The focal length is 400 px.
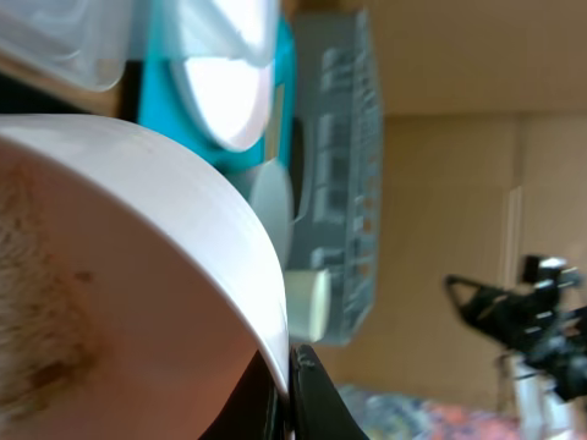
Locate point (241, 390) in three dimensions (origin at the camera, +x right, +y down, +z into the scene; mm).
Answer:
(-9, 30, 69)

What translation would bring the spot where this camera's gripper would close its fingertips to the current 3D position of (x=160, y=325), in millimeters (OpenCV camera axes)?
(-41, 1, 34)

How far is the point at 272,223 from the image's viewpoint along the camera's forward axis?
1.389ft

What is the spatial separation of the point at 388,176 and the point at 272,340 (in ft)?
3.683

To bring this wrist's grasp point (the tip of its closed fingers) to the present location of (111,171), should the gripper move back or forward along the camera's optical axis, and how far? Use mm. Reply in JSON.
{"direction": "back", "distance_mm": 27}

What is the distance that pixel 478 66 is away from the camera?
798 mm

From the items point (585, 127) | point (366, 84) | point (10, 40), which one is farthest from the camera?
point (585, 127)

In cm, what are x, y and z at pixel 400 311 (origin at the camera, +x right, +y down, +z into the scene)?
(30.0, 25.7, 112.2)

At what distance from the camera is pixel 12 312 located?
0.378 feet

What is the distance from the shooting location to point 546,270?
0.493 meters

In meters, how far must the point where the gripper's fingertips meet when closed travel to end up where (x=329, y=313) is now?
0.459

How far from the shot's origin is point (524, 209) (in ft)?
3.472

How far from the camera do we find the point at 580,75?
32.04 inches

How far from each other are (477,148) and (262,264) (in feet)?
3.753

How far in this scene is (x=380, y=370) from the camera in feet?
3.692

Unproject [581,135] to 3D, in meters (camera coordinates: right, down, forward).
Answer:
(0.744, -0.220, 1.032)

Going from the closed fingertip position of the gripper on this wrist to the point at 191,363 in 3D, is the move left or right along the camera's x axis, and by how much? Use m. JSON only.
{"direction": "left", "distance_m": 0.031}

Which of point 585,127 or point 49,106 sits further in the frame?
point 585,127

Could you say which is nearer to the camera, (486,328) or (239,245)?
(239,245)

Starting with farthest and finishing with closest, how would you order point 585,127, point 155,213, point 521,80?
point 585,127 → point 521,80 → point 155,213

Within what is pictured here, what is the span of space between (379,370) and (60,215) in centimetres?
114.4

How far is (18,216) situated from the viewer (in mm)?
109

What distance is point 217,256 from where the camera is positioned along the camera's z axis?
7.5 centimetres

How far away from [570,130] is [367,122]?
2.392 feet

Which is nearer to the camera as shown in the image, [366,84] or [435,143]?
[366,84]

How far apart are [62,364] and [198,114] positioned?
213 millimetres

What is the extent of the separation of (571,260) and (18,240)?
1213mm
